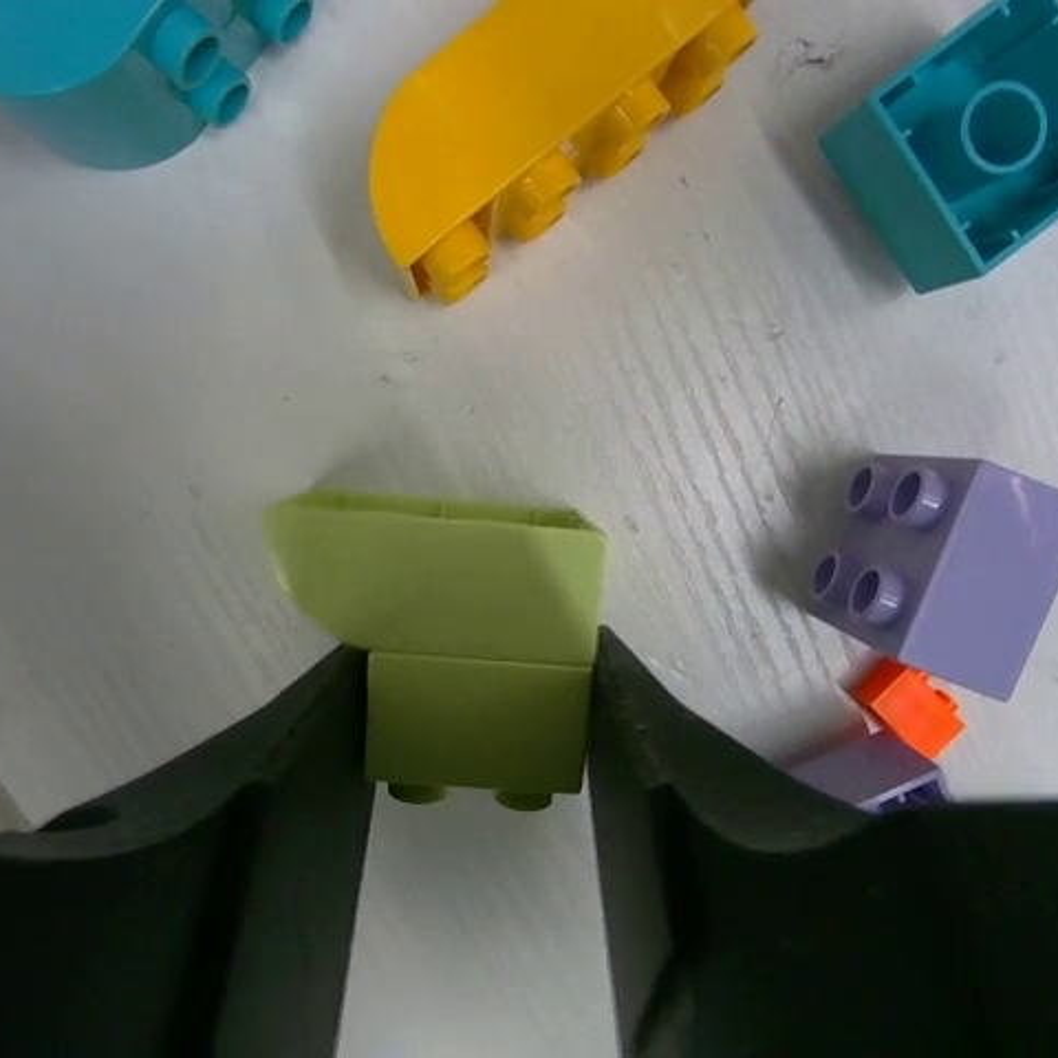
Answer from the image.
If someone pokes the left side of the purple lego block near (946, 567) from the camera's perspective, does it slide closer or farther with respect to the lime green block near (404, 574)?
Farther
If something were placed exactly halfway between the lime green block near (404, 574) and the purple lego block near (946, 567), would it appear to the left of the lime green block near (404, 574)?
No
